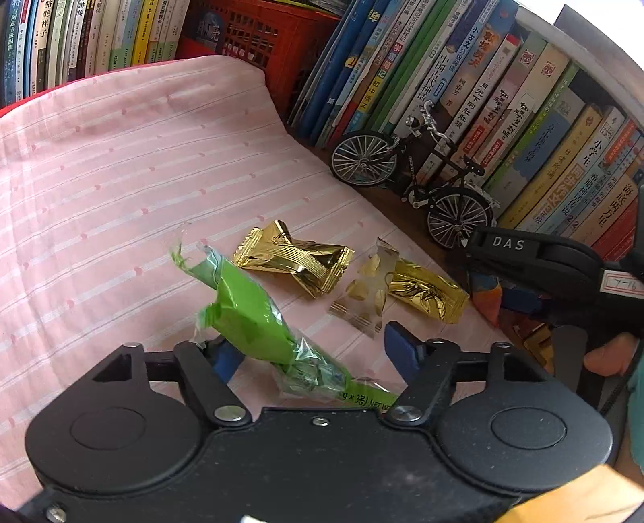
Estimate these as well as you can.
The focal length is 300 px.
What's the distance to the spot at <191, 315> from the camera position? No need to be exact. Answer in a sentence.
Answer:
From the lens, the spot at <191, 315> is about 16 cm away.
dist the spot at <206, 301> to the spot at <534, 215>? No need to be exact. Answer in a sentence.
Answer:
The spot at <206, 301> and the spot at <534, 215> sit about 30 cm from each other.
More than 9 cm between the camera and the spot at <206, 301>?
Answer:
Yes.
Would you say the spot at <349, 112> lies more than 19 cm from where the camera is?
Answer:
Yes.
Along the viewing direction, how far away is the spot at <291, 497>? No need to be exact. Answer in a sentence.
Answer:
In this image, the depth of the spot at <291, 497> is roughly 4 cm.
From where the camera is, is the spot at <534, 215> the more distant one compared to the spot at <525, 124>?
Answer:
Yes.
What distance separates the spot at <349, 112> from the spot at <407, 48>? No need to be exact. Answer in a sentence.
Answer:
In the real scene, the spot at <349, 112> and the spot at <407, 48> are separated by 9 cm, point to point.
